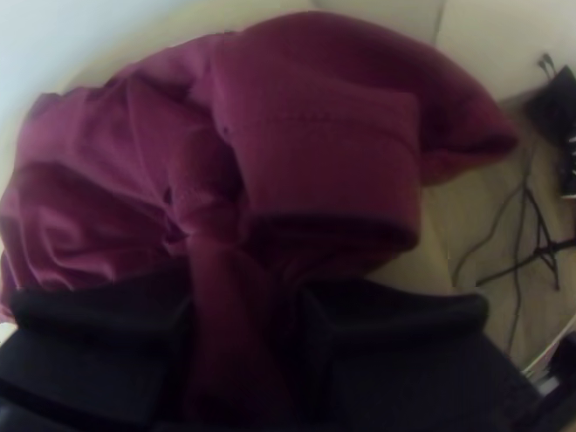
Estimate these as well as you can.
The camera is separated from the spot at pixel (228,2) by 6.2 in.
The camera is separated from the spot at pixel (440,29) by 17.3 in.
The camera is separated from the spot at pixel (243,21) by 6.0 in.
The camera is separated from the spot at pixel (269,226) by 3.4 in.
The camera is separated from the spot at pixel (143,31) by 6.6 in.
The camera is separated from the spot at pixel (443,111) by 4.2 in.
